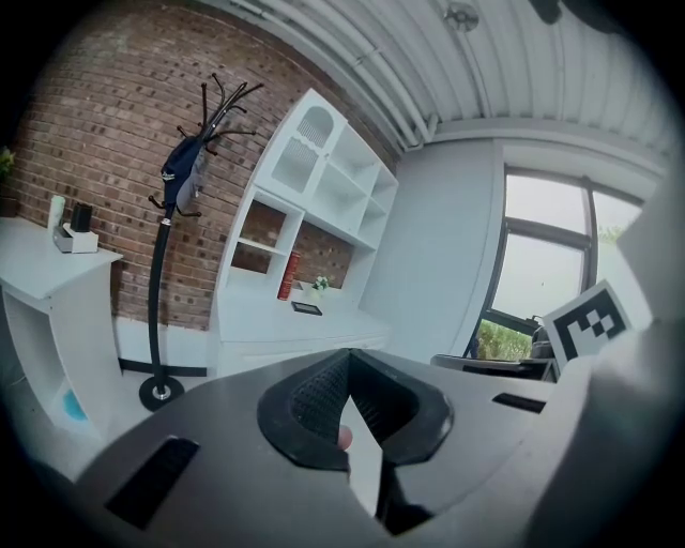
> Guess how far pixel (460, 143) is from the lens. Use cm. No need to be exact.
about 117 centimetres
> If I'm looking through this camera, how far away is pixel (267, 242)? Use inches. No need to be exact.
about 39 inches
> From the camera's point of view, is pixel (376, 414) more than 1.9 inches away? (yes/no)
yes
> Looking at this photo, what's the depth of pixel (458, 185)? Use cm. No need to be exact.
about 115 centimetres
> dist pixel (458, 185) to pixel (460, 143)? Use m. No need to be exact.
about 0.58 metres
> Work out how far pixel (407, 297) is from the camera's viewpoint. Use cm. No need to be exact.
about 125 centimetres
